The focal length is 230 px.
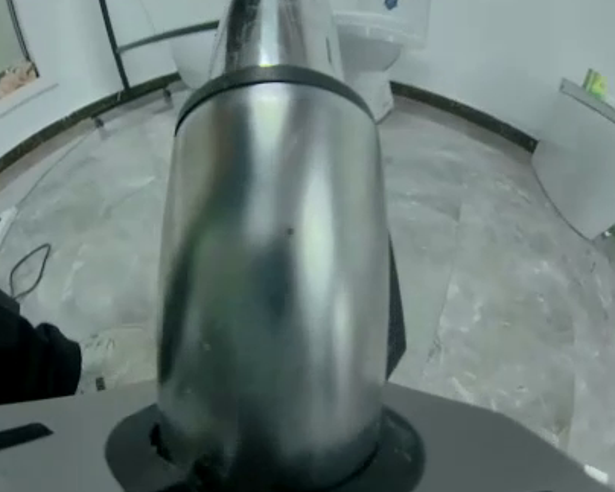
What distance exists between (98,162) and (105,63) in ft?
4.01

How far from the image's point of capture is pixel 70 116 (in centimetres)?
98.2

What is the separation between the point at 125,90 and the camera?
1.10m

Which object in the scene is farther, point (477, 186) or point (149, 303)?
point (477, 186)

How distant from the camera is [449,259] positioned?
495 mm

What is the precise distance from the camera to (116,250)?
42.0 centimetres

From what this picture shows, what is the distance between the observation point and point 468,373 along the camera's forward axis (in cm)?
33.5

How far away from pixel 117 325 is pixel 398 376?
0.49m

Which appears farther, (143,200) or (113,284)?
(143,200)

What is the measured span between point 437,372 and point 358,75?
104.8 centimetres

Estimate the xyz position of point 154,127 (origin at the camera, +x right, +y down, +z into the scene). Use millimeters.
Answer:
(-743, -607, 917)

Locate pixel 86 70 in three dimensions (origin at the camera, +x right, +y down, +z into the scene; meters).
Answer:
(-1.503, -1.285, 0.933)

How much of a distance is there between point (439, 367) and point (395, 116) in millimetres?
1205

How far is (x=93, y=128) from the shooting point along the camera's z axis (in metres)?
0.97

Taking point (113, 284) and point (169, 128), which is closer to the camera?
point (113, 284)

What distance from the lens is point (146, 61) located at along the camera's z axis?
132.3 cm

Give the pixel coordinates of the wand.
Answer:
(268, 255)

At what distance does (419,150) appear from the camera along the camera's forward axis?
33.97 inches
